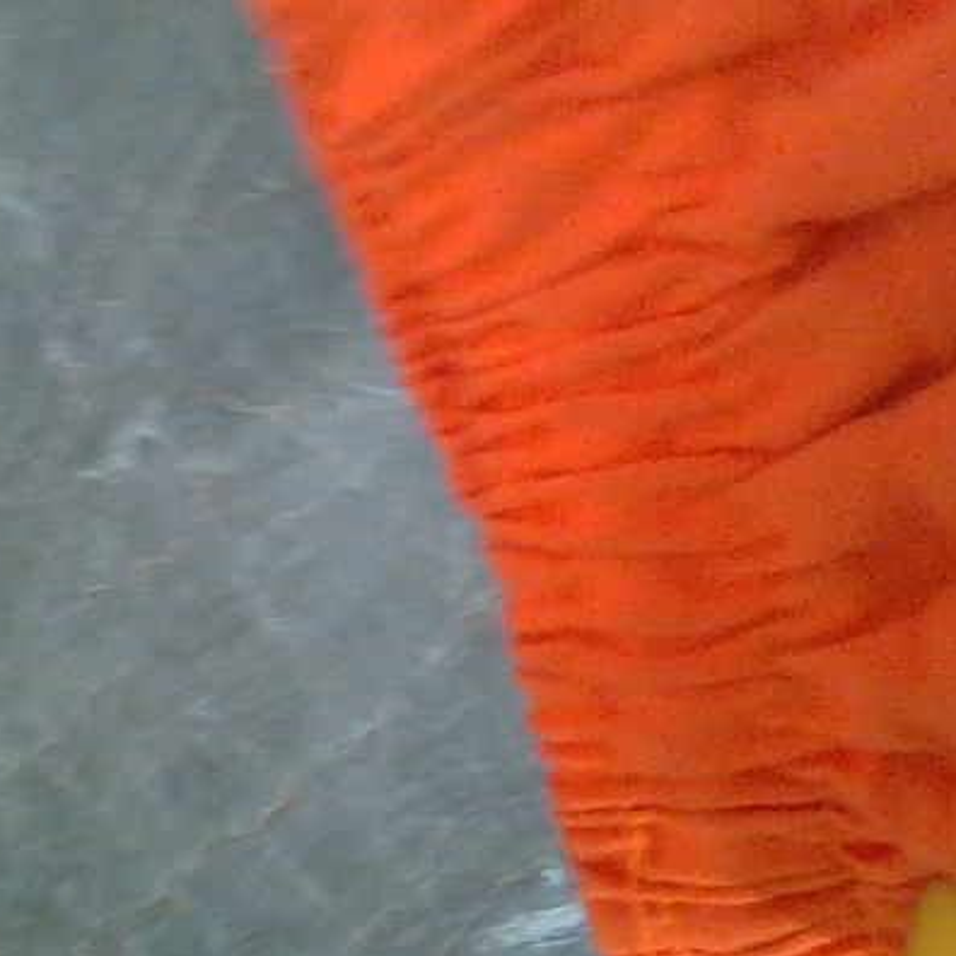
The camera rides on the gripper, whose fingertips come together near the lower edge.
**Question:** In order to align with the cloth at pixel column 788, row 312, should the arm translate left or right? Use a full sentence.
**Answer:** From the hand's current position, the cloth at pixel column 788, row 312 is to the right.

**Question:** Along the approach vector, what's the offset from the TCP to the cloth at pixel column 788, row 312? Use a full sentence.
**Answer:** The remaining forward travel before the fingers are even with the cloth at pixel column 788, row 312 is 0.082 m.

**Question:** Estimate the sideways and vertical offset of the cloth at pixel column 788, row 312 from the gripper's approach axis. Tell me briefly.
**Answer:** Move the gripper 0.055 m right and 0.044 m up.

